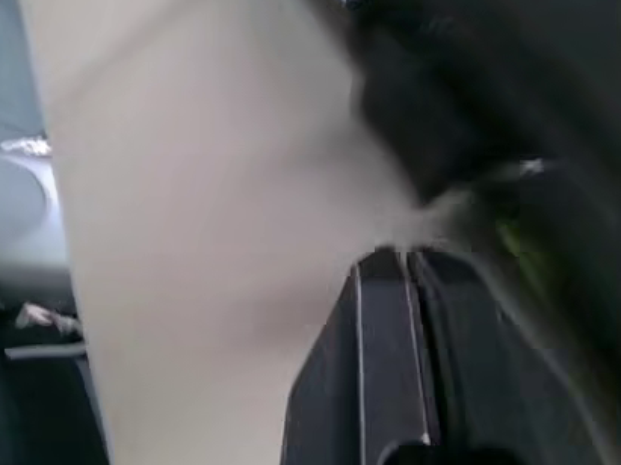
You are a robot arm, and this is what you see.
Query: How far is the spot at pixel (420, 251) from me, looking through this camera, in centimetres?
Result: 8.5cm
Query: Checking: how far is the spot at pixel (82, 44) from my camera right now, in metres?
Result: 0.177m
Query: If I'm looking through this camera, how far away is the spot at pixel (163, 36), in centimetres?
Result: 17.1cm
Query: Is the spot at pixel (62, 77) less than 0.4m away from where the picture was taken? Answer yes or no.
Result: Yes
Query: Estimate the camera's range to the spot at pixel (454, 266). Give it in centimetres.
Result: 8.0cm
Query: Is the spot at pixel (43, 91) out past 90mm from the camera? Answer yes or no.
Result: Yes
